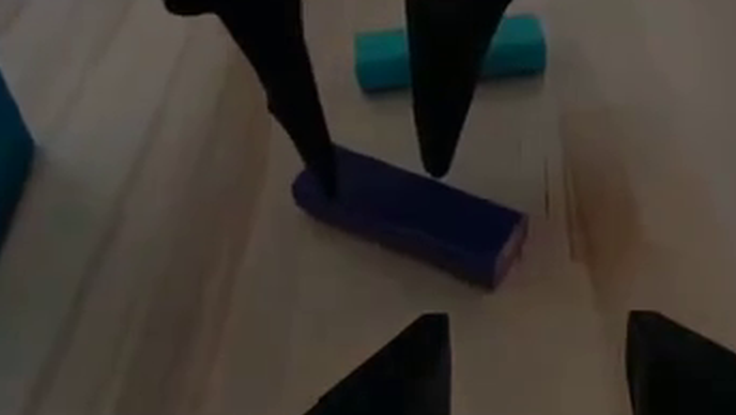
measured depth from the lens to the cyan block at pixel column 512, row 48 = 26.9 cm
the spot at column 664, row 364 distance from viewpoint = 8.2 cm
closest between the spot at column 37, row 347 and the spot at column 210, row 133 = The spot at column 37, row 347
